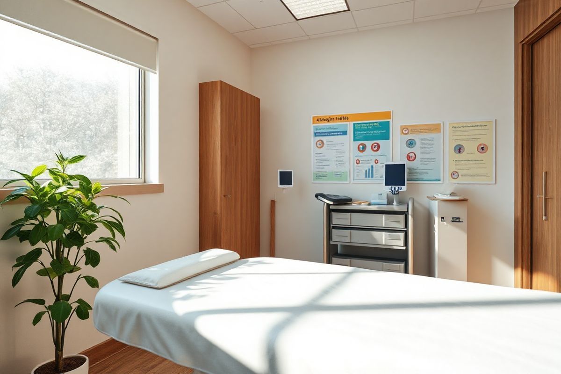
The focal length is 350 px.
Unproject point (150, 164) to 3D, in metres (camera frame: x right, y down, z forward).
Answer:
(-1.02, -0.18, 2.76)

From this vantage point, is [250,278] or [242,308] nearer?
[242,308]

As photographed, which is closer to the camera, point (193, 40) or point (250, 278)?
point (250, 278)

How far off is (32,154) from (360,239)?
2.63 m

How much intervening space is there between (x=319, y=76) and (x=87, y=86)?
2326mm

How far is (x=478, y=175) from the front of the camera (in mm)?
3254

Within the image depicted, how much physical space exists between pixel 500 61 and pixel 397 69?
89cm

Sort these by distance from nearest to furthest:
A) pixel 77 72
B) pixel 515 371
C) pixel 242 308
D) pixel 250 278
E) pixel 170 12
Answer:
pixel 515 371 → pixel 242 308 → pixel 250 278 → pixel 77 72 → pixel 170 12

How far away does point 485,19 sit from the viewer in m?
3.21

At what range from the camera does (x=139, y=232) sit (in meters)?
2.55

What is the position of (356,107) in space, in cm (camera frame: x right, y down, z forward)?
(79, -83, 366)

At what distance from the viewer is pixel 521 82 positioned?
2969 millimetres

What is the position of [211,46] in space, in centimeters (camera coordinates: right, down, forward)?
(-67, -135, 338)

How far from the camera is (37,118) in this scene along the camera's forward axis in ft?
6.60

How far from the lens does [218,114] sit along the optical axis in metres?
3.12

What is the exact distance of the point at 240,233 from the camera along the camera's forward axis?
3.45 metres

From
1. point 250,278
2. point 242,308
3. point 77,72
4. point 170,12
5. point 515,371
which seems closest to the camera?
point 515,371

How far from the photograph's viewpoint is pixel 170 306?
53.9 inches

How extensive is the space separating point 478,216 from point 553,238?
716mm

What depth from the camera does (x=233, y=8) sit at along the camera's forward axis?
10.2 ft

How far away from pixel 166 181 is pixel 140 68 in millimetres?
880

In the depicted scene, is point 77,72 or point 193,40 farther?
point 193,40

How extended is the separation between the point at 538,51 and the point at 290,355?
310 centimetres
